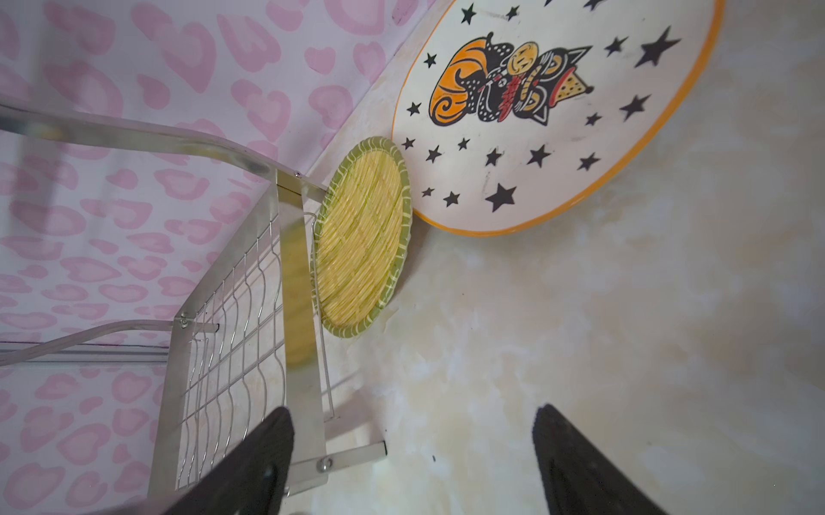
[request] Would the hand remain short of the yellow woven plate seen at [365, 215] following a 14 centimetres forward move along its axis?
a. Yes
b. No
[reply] a. Yes
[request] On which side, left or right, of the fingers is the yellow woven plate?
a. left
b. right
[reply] a. left
